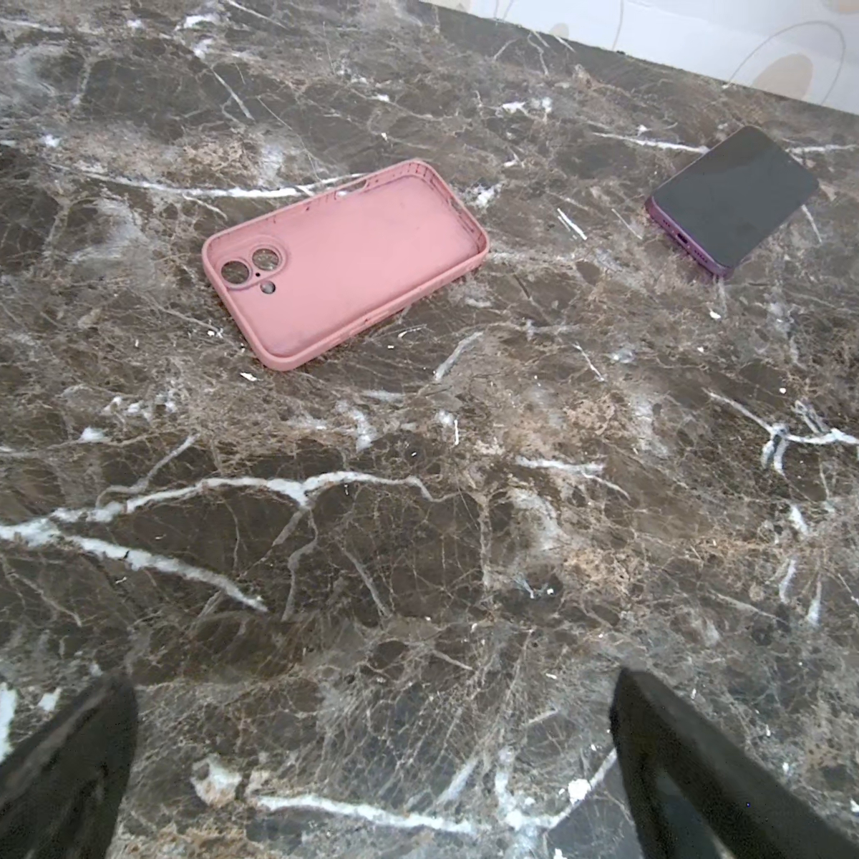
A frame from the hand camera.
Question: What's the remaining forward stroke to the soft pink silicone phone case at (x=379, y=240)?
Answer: 224 mm

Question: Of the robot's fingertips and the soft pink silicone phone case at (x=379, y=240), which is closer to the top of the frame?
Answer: the soft pink silicone phone case at (x=379, y=240)

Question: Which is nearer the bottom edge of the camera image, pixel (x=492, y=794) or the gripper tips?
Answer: pixel (x=492, y=794)

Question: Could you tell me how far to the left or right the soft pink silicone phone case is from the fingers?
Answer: right by 6 mm

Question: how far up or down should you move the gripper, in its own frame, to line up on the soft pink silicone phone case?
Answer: up by 55 mm

